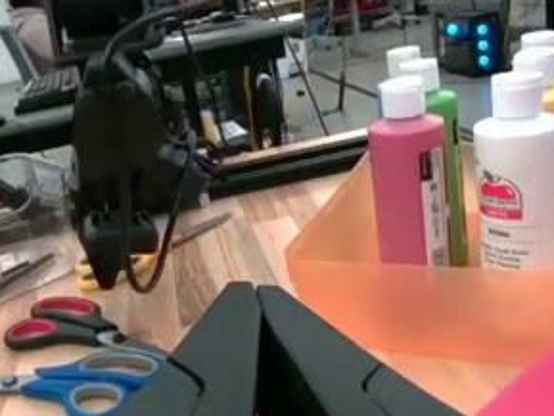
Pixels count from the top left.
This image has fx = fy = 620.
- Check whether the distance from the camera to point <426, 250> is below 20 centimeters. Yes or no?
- No
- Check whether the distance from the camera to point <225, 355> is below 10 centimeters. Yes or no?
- Yes
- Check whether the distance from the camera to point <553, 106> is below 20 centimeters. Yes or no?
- No
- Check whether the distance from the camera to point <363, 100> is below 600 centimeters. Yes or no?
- Yes
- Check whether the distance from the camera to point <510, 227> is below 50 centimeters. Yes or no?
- Yes
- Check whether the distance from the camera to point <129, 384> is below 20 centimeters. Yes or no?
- No
